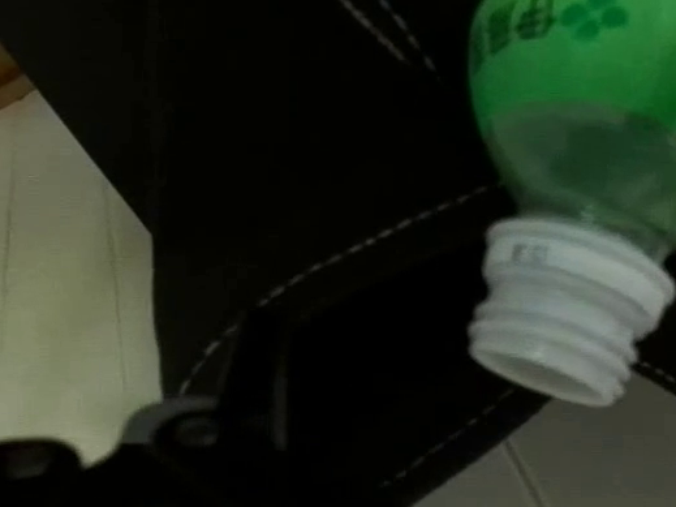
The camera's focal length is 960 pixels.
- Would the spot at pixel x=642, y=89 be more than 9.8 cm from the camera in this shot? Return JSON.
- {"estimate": true}
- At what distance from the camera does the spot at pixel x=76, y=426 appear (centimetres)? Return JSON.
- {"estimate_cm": 51.9}
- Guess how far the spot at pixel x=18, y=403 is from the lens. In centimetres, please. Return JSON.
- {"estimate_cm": 55.9}
